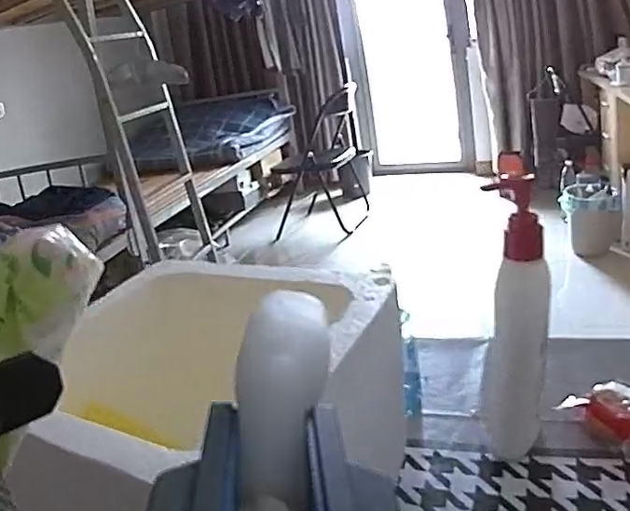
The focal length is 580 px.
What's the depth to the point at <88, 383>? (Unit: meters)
Roughly 0.308 meters from the viewpoint.
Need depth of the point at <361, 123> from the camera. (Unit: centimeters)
Around 395.2 centimeters.
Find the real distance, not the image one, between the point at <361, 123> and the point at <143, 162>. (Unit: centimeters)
They're about 163.6 centimeters apart.
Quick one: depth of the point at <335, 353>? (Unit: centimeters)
Its depth is about 24.7 centimeters.
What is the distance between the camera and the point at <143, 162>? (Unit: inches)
118.1 inches or so.
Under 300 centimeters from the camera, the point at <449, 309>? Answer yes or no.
yes
